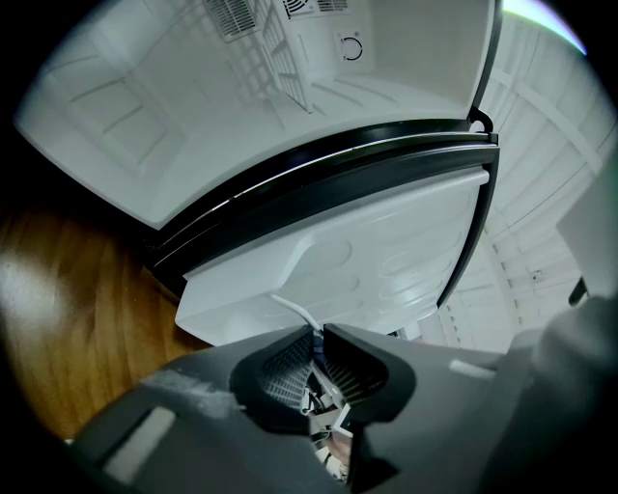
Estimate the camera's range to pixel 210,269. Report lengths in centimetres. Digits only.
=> 13
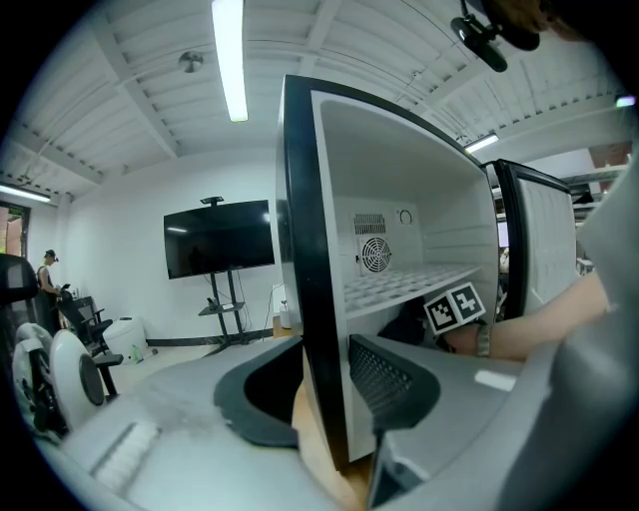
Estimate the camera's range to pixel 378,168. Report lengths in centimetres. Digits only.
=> 21
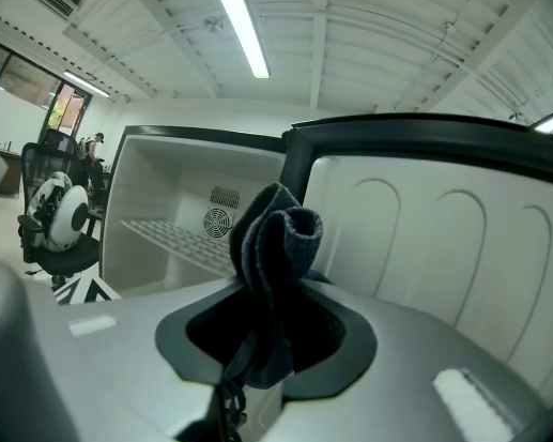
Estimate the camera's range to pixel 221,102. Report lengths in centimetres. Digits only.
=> 232
